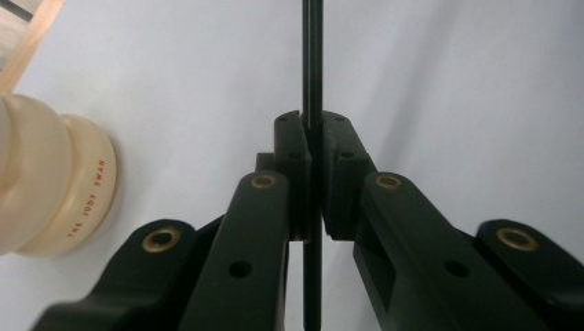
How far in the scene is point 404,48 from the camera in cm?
16.4

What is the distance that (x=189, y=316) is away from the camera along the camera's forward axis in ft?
0.138

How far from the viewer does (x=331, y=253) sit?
15.3 centimetres

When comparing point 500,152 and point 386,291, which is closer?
point 386,291

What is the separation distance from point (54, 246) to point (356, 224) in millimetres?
206

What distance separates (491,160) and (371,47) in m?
0.088

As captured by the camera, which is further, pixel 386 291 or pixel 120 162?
pixel 120 162

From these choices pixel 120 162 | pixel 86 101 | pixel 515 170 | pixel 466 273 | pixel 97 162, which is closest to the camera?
pixel 466 273

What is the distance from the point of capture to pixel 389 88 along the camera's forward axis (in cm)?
16.2

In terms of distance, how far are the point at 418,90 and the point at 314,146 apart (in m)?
0.093

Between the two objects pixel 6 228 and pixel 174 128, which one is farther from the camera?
pixel 174 128

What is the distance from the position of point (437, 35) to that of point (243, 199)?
5.92 inches

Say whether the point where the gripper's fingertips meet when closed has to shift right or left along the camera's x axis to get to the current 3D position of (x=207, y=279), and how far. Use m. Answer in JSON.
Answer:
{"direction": "left", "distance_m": 0.018}

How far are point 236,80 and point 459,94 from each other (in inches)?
5.26

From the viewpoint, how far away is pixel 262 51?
0.199 metres

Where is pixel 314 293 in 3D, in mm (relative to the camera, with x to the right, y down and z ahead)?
(7, 41, 96)

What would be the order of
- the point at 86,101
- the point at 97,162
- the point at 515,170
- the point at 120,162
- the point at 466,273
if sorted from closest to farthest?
the point at 466,273 → the point at 515,170 → the point at 97,162 → the point at 120,162 → the point at 86,101

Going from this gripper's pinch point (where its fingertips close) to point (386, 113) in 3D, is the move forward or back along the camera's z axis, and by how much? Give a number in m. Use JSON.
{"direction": "forward", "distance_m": 0.052}

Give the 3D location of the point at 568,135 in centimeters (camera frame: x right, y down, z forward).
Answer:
(12.0, -1.3, 12.9)

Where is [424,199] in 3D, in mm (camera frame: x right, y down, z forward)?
(29, 7, 66)

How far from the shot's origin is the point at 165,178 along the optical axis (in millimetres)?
202

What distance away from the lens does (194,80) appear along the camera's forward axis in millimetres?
214

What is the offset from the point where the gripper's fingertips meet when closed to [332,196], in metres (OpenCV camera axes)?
(0.006, 0.013, -0.028)

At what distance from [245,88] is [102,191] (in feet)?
0.383

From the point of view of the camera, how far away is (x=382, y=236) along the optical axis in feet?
0.206

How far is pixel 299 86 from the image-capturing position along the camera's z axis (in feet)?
0.598

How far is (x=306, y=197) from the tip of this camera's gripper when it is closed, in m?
0.030
